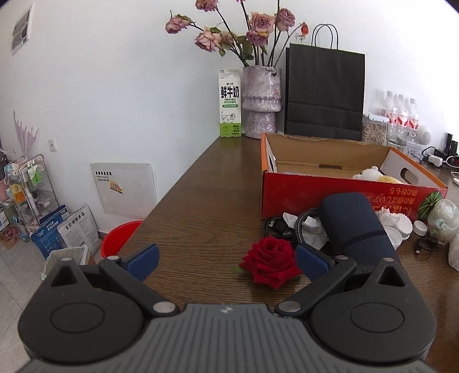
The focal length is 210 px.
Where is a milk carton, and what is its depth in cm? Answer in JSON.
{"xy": [228, 78], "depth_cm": 62.8}
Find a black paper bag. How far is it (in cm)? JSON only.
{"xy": [326, 81], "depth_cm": 55.4}
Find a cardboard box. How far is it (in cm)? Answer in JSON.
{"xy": [321, 167], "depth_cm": 45.7}
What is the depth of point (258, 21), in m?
0.428
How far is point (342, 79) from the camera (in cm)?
53.2
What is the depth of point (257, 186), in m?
0.388
